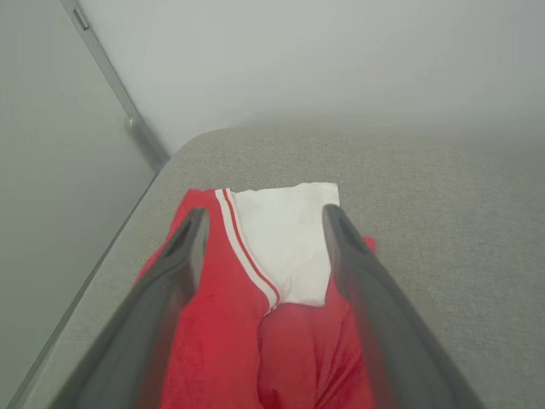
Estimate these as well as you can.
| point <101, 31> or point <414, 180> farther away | Point <101, 31> |
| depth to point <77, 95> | 53.3 centimetres |
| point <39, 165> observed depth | 48.6 centimetres |
